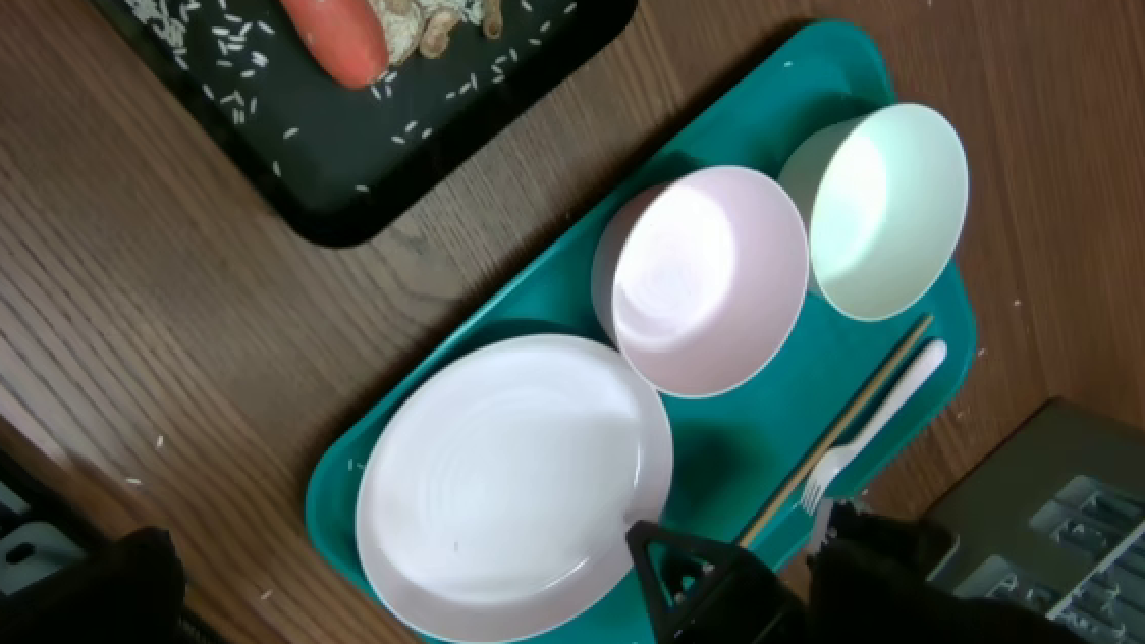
Before I do anything, I need to know how wide the pale pink bowl is. (Unit: cm) A rough figure will do.

12

